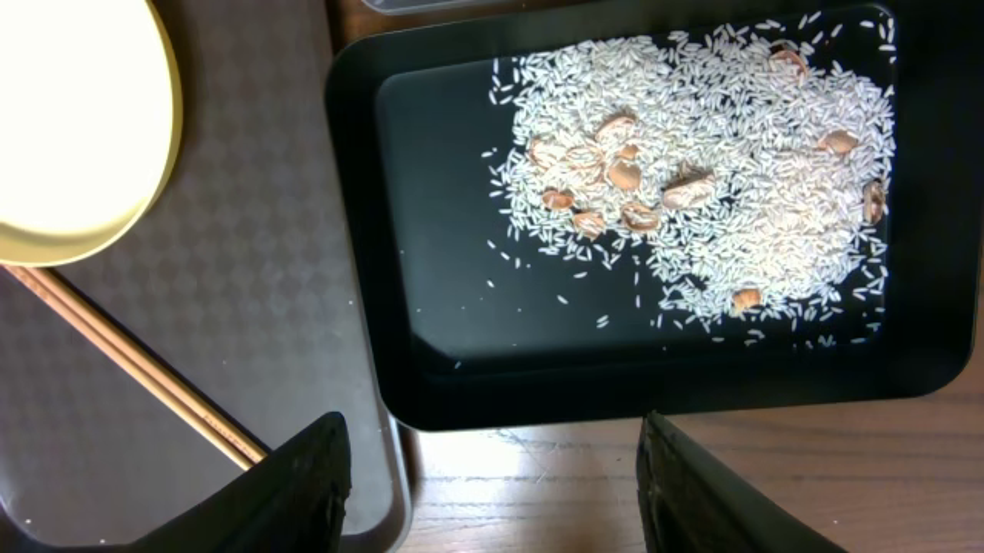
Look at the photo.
Q1. hey which is nearer the gripper tips, the black tray near column 415, row 117 or the yellow plate near column 89, row 91? Answer in a sentence.
A1. Considering the black tray near column 415, row 117 and the yellow plate near column 89, row 91, the one nearest the gripper tips turns out to be the black tray.

